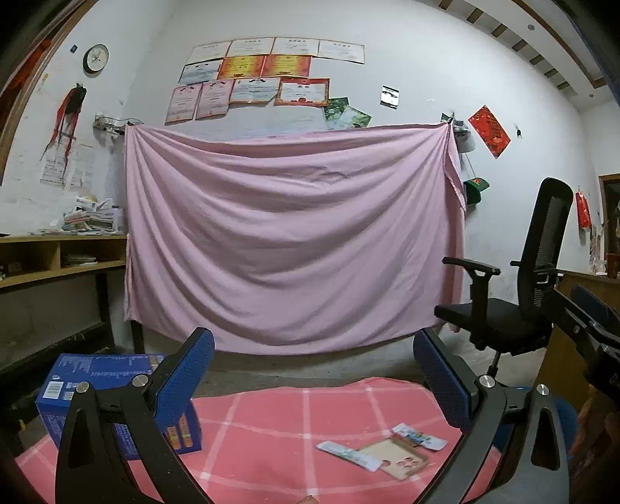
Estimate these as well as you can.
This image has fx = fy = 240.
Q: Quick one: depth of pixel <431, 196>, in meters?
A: 1.058 meters.
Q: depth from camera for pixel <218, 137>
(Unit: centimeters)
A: 100.8 centimeters.
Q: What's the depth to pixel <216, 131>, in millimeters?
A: 1005 millimeters.
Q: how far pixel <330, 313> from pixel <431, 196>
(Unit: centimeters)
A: 76.5 centimeters.
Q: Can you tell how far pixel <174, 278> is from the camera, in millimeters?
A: 948 millimeters.
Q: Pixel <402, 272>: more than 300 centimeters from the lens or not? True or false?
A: False.
